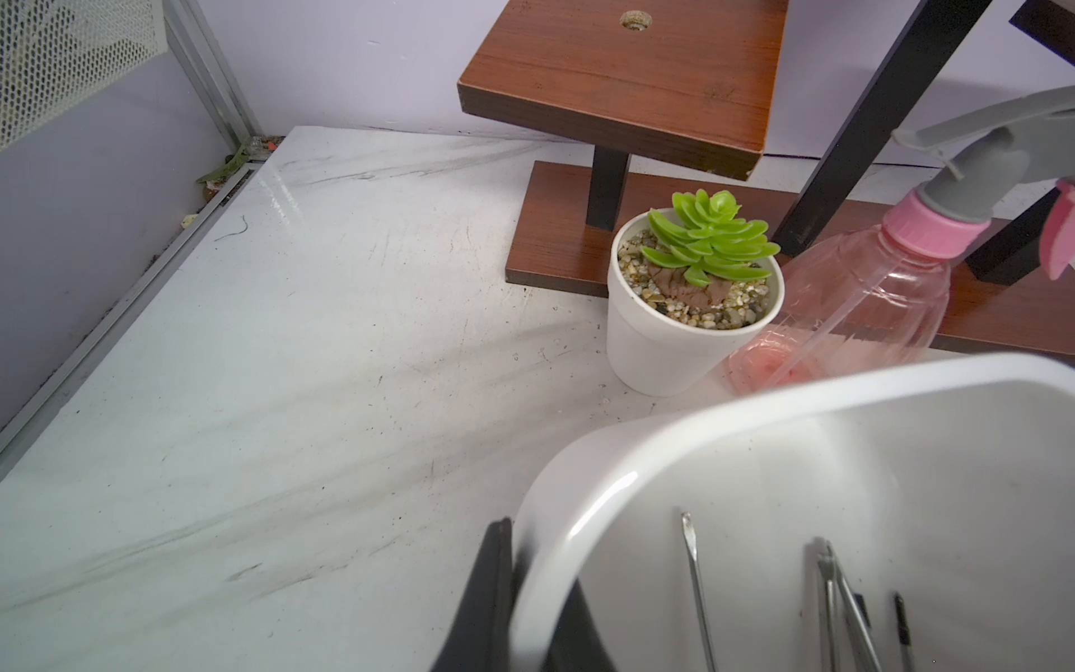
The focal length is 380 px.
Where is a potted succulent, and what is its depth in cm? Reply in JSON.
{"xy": [696, 281], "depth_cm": 19.5}
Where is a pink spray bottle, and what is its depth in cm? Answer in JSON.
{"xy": [868, 283], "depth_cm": 18.6}
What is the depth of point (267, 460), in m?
0.235
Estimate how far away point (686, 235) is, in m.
0.194
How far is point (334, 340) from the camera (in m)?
0.286
